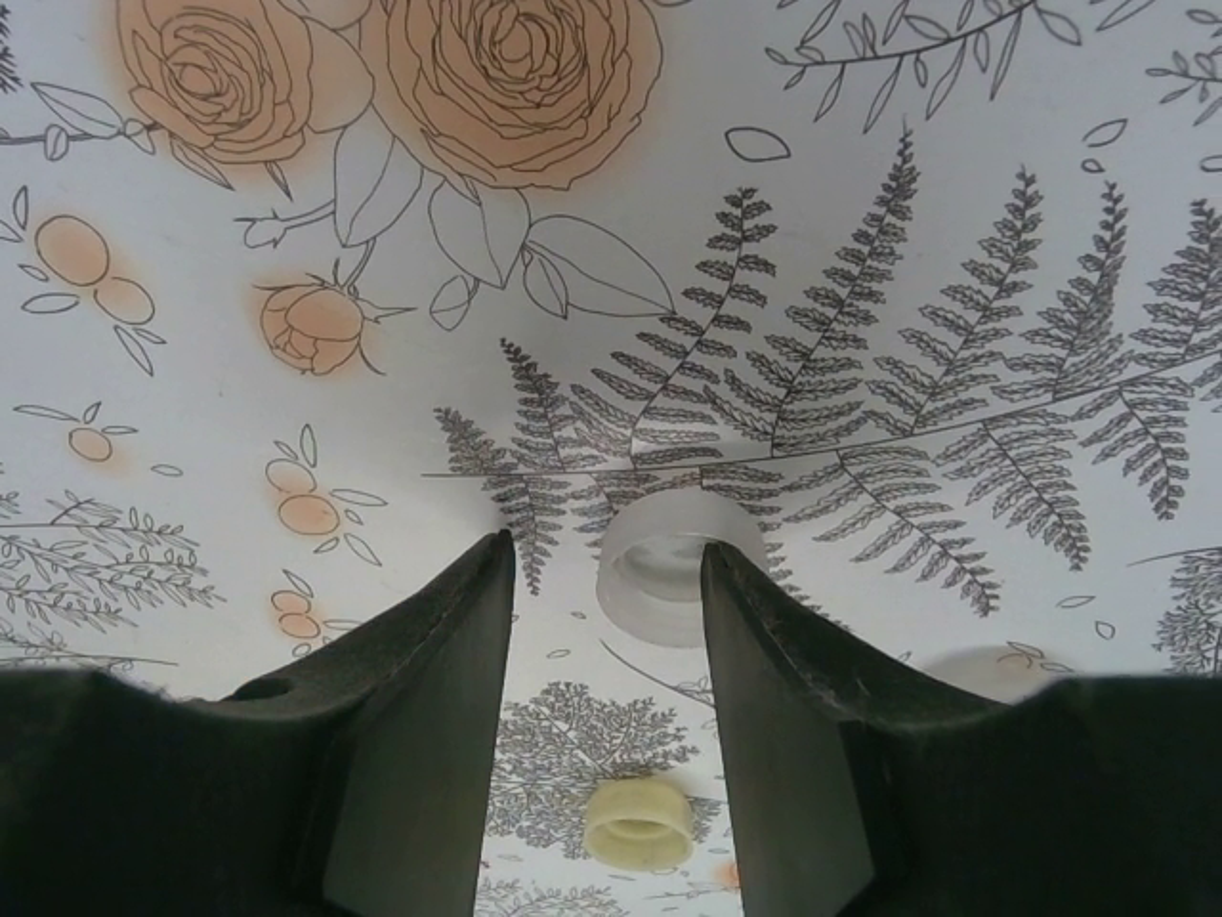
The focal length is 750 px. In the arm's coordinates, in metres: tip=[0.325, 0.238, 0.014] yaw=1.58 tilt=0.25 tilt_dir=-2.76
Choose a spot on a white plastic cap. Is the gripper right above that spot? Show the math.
White plastic cap: pixel (659, 533)
Going straight down, the gripper lands at: (606, 552)
Error right in the picture ≈ 0.010 m
Error up in the picture ≈ 0.008 m
Picture right, in the arm's axes = (cos(yaw), sin(yaw)) = (cos(1.58), sin(1.58)) = (-0.009, 1.000)
Picture up, in the arm's axes = (-sin(yaw), cos(yaw)) = (-1.000, -0.009)
Move = error right · picture right + error up · picture up = 0.010 · (-0.009, 1.000) + 0.008 · (-1.000, -0.009) = (-0.008, 0.010) m
New position = tip + move = (0.325, 0.238) + (-0.008, 0.010) = (0.317, 0.248) m
Length of the move = √((-0.008)² + 0.010²) = 0.013 m
Lined up (within 0.02 m)? 0.013 < 0.02, so yes
